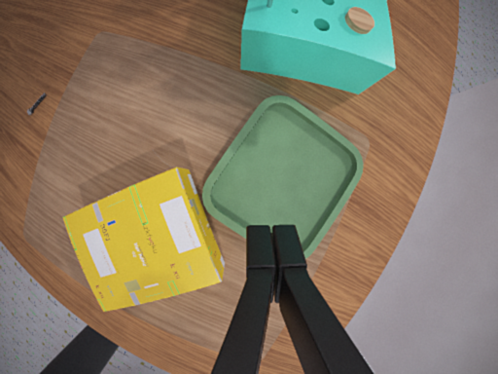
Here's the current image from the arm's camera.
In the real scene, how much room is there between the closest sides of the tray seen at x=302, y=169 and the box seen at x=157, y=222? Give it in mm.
~4 millimetres.
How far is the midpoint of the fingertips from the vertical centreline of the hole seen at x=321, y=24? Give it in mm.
~155 millimetres.
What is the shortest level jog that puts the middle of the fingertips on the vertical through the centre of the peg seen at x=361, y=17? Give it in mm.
~177 millimetres.
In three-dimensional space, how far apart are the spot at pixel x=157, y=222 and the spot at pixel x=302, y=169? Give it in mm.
~132 millimetres.
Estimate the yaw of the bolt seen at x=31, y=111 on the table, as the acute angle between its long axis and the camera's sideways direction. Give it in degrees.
~35°.
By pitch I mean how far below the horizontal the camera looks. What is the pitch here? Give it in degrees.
~87°.
